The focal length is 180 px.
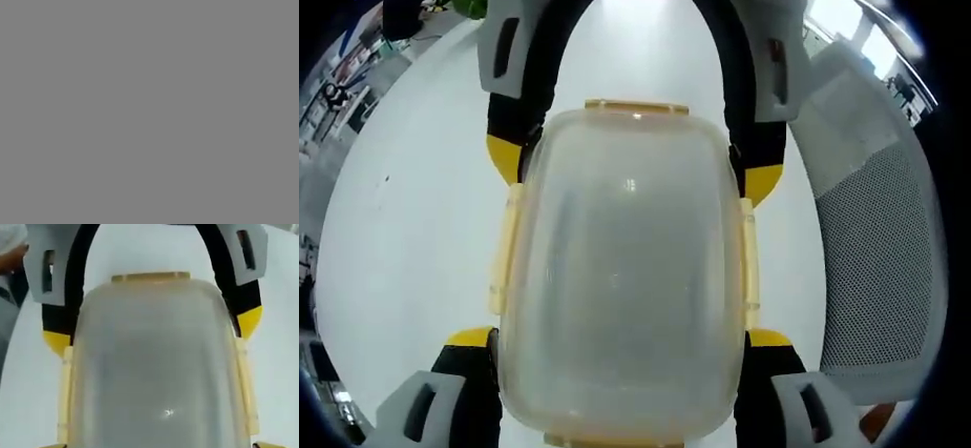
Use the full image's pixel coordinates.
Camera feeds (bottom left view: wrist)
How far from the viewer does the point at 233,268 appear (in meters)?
0.09

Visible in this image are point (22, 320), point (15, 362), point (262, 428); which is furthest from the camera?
point (22, 320)

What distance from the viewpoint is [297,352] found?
6.99 inches

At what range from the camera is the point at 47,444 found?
14.6cm

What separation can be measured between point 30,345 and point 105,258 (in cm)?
17.1

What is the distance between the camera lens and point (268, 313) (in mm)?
206

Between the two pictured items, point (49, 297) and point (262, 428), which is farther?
point (262, 428)

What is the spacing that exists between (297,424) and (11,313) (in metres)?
0.42

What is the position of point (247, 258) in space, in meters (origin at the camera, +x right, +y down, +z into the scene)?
(0.053, -0.045, 0.085)

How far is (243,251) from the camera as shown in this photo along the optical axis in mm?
83

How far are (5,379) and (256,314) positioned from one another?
281 mm

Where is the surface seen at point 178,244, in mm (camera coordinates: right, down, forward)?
(46, -156, 280)

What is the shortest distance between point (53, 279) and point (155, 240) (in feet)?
0.83

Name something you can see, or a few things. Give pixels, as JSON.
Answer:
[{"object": "container", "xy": [156, 405]}]

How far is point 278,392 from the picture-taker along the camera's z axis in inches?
6.18

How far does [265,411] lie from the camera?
149 millimetres

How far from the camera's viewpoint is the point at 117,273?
249 mm

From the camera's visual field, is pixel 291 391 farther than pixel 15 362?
No
